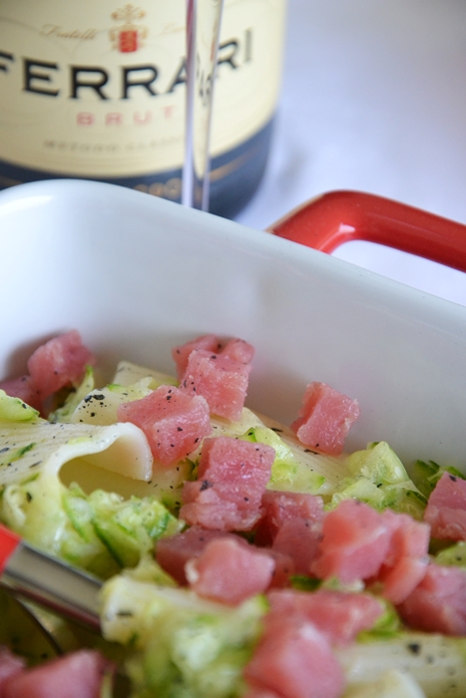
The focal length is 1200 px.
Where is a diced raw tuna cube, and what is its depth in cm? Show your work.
Pixel: (329, 611)
Opposite edges: (268, 599), (378, 617)
Span in pixels = sqrt((378 - 268)^2 + (617 - 599)^2) = 111 px
Actual span ≈ 1.8 cm
Distance = focal length * actual span / span in pixels = 1200 * 1.8 / 111 = 19.5 cm
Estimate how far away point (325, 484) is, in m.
0.248
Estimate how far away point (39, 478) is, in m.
0.219
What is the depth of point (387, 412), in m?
0.256
